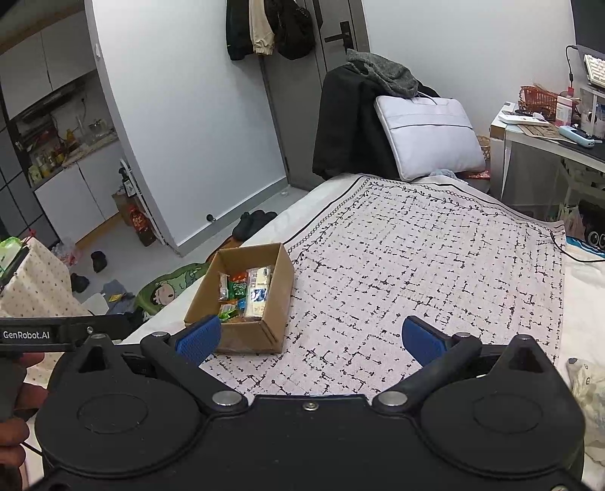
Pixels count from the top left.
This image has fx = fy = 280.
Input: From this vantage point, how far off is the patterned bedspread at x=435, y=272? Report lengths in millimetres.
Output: About 509 millimetres
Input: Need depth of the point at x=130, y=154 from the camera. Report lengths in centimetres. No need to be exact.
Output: About 118 centimetres
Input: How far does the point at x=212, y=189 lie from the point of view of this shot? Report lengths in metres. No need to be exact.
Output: About 1.56 metres
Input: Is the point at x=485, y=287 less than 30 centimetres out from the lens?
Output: No
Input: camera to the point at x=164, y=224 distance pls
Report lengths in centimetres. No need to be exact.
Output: About 143 centimetres
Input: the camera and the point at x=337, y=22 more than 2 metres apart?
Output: No
